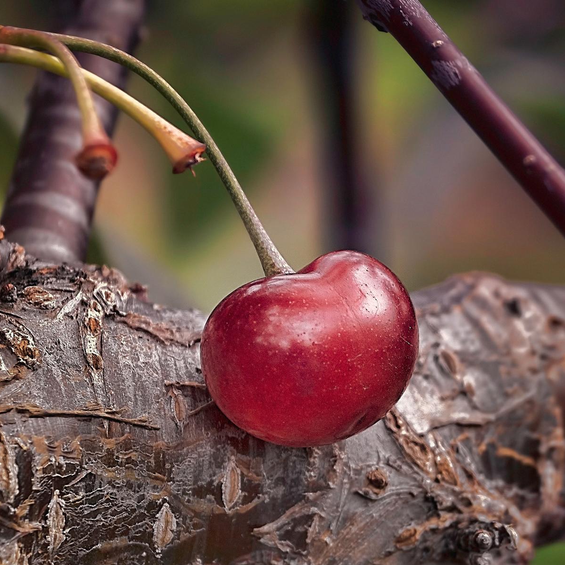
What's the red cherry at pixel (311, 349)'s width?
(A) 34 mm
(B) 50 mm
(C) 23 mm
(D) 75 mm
C
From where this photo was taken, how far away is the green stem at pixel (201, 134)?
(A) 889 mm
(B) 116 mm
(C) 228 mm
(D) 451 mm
B
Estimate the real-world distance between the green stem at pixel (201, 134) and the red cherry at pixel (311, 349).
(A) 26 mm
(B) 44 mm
A
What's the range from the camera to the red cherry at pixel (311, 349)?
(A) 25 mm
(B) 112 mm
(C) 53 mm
B
